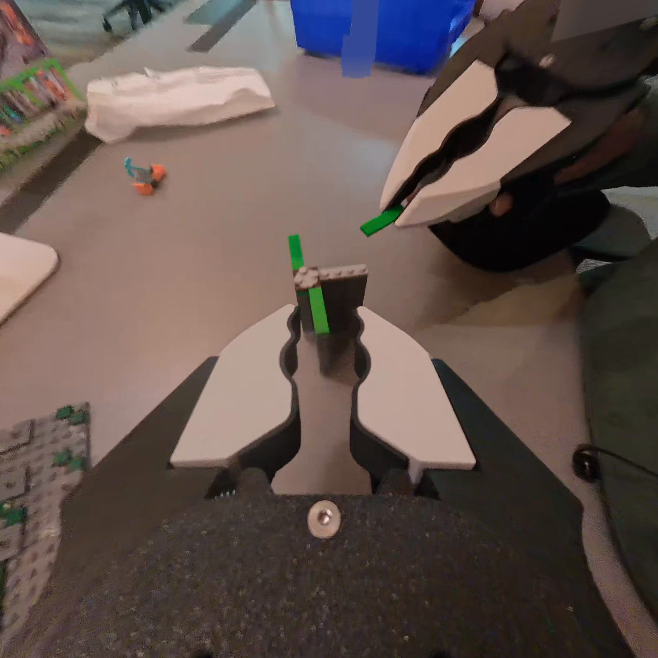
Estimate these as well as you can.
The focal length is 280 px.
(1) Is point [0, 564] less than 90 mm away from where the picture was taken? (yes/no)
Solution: no
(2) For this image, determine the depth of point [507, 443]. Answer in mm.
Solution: 67
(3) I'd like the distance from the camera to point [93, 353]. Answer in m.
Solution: 0.223
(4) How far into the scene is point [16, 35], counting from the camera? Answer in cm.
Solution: 33.2
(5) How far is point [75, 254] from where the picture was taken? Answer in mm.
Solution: 275
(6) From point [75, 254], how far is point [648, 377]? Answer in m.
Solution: 0.459
